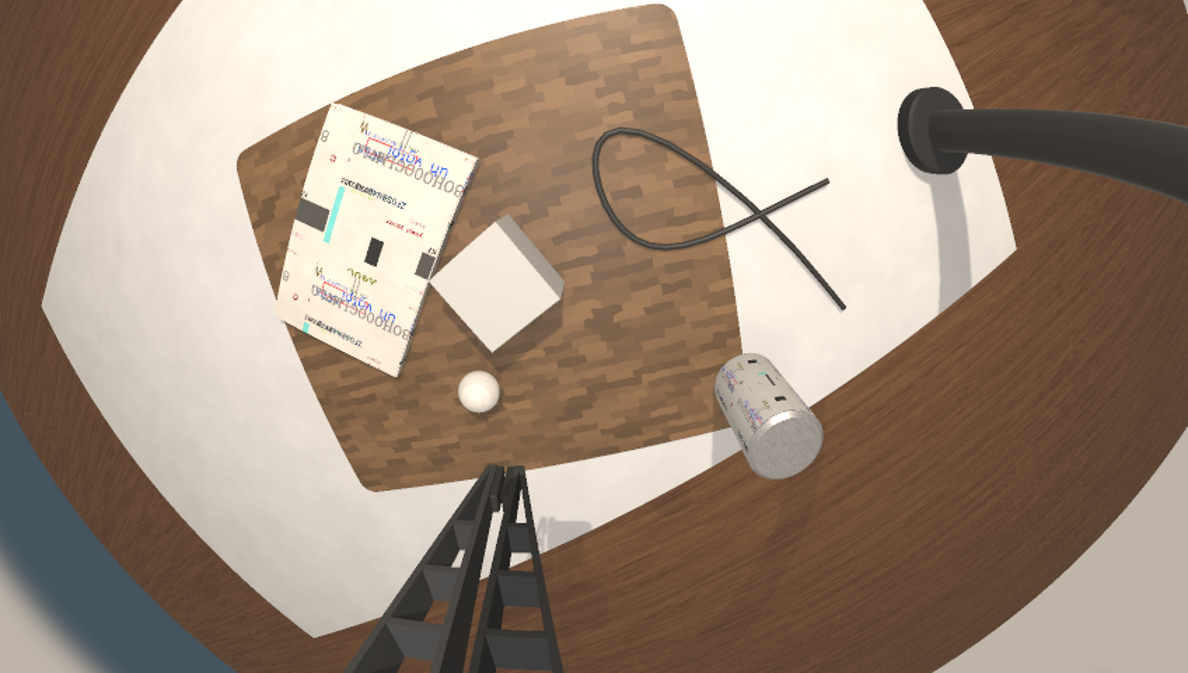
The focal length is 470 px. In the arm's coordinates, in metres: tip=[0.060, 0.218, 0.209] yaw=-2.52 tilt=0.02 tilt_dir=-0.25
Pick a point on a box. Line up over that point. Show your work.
Box: at (499, 283)
Going straight down, the gripper lands at: (563, 262)
Offset right in the image: about -0.046 m
Offset up in the image: about -0.004 m
Image right, in the arm's axes = (cos(yaw), sin(yaw)) = (cos(-2.52), sin(-2.52)) = (-0.813, -0.582)
Image up, in the arm's axes = (-sin(yaw), cos(yaw)) = (0.582, -0.813)
Move = offset right * image right + offset up * image up = -0.046 * (-0.813, -0.582) + (-0.004) * (0.582, -0.813) = (0.035, 0.030) m
Target = tip + move = (0.060, 0.218) + (0.035, 0.030) = (0.095, 0.248) m
Length of the move = sqrt(0.035^2 + 0.030^2) = 0.046 m
Lined up before moving (within 0.02 m)? 0.046 >= 0.02, so no
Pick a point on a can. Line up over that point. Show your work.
Can: at (768, 417)
Going straight down, the gripper lands at: (563, 262)
Offset right in the image: about 0.159 m
Offset up in the image: about -0.093 m
Image right, in the arm's axes = (cos(yaw), sin(yaw)) = (cos(-2.52), sin(-2.52)) = (-0.813, -0.582)
Image up, in the arm's axes = (-sin(yaw), cos(yaw)) = (0.582, -0.813)
Move = offset right * image right + offset up * image up = 0.159 * (-0.813, -0.582) + (-0.093) * (0.582, -0.813) = (-0.183, -0.017) m
Target = tip + move = (0.060, 0.218) + (-0.183, -0.017) = (-0.123, 0.201) m
Length of the move = sqrt((-0.183)^2 + (-0.017)^2) = 0.184 m
Lined up before moving (within 0.02 m)? 0.184 >= 0.02, so no
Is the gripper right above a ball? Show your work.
Ball: at (478, 391)
Going straight down, the gripper lands at: (563, 262)
Offset right in the image: about -0.078 m
Offset up in the image: about -0.109 m
Image right, in the arm's axes = (cos(yaw), sin(yaw)) = (cos(-2.52), sin(-2.52)) = (-0.813, -0.582)
Image up, in the arm's axes = (-sin(yaw), cos(yaw)) = (0.582, -0.813)
Move = offset right * image right + offset up * image up = -0.078 * (-0.813, -0.582) + (-0.109) * (0.582, -0.813) = (0.000, 0.134) m
Target = tip + move = (0.060, 0.218) + (0.000, 0.134) = (0.060, 0.352) m
Length of the move = sqrt(0.000^2 + 0.134^2) = 0.134 m
Lined up (within 0.02 m)? 0.134 >= 0.02, so no
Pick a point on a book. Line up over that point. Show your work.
Book: at (370, 234)
Going straight down, the gripper lands at: (563, 262)
Offset right in the image: about -0.174 m
Offset up in the image: about 0.035 m
Image right, in the arm's axes = (cos(yaw), sin(yaw)) = (cos(-2.52), sin(-2.52)) = (-0.813, -0.582)
Image up, in the arm's axes = (-sin(yaw), cos(yaw)) = (0.582, -0.813)
Move = offset right * image right + offset up * image up = -0.174 * (-0.813, -0.582) + 0.035 * (0.582, -0.813) = (0.162, 0.073) m
Target = tip + move = (0.060, 0.218) + (0.162, 0.073) = (0.222, 0.291) m
Length of the move = sqrt(0.162^2 + 0.073^2) = 0.178 m
Lined up before moving (within 0.02 m)? 0.178 >= 0.02, so no
